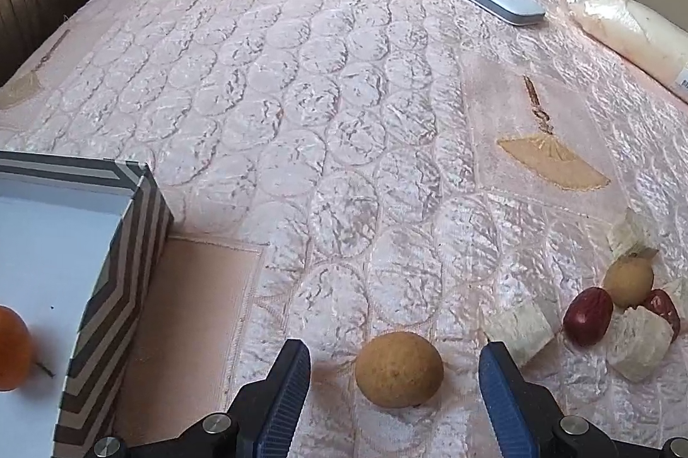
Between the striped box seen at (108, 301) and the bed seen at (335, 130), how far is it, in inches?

5.2

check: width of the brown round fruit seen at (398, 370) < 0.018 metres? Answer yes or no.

No.

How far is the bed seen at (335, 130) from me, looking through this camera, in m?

0.185

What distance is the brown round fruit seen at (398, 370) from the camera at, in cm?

11.4

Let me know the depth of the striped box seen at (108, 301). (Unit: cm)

9.9

